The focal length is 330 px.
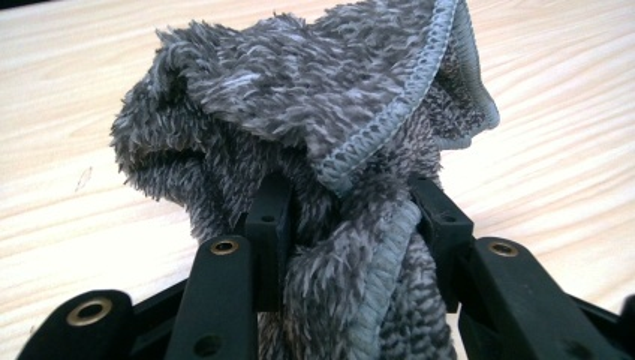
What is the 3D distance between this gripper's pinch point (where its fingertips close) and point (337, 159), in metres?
0.04

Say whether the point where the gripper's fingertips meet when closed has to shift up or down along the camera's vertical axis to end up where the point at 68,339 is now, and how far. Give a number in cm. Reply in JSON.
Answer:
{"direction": "down", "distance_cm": 1.6}

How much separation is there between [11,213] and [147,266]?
0.09 m

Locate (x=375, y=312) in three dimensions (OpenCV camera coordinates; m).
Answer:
(0.011, 0.025, 0.062)

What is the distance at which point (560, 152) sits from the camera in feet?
0.63

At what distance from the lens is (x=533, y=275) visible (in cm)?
6.0

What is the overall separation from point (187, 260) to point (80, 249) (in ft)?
0.19

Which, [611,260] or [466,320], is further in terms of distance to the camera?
[611,260]

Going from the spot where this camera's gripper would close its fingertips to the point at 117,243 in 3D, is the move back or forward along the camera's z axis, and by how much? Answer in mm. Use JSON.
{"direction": "forward", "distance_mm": 52}

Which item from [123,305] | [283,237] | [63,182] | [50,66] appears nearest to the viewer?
[123,305]

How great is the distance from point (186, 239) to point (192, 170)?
0.07 metres

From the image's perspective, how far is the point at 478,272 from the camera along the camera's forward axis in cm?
6.5

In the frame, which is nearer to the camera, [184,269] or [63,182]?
[184,269]

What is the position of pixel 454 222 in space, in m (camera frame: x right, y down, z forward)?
(0.031, 0.010, 0.073)

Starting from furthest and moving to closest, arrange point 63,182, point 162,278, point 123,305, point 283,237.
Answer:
point 63,182
point 162,278
point 283,237
point 123,305

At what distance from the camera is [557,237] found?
0.16m

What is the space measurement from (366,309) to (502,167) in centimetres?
16.0

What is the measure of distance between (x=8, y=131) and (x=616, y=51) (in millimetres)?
428

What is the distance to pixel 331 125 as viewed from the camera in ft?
0.24

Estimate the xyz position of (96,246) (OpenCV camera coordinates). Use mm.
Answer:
(-113, 34, 165)

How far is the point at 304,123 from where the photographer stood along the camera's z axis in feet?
0.25

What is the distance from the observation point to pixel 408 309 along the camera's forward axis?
64 mm

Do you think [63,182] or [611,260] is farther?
[63,182]

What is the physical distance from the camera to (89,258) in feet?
0.53

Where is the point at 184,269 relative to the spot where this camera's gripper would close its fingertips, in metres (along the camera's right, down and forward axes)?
(-0.074, 0.036, 0.044)

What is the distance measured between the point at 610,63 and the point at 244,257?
0.978ft

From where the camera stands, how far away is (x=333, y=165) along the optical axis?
0.234 ft
